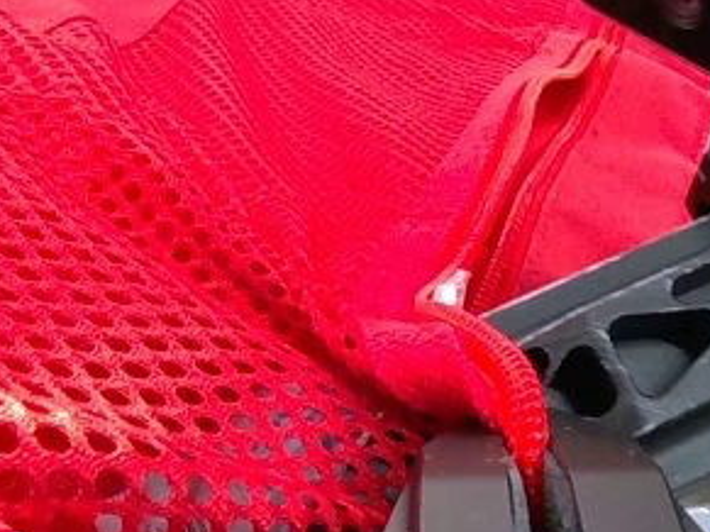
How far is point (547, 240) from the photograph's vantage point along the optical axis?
173 mm

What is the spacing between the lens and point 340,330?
0.410 ft

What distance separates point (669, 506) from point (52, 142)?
0.108 metres

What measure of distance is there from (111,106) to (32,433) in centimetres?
7.6

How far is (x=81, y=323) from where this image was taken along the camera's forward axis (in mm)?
112

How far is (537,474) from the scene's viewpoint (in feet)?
0.272

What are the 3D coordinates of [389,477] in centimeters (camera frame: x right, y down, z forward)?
(0.4, 2.3, 10.4)

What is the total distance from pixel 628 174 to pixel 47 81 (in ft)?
0.391

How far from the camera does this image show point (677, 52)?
149 millimetres

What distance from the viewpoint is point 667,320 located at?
0.103 metres

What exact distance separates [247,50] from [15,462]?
144mm

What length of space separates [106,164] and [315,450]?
61 millimetres

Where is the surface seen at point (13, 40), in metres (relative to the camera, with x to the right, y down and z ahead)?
(-0.055, -0.036, 0.163)

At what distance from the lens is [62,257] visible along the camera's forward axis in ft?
0.402

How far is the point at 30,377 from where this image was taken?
0.101 metres

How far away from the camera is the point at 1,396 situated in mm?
96

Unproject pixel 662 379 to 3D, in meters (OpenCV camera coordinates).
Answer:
(0.033, 0.012, 0.101)
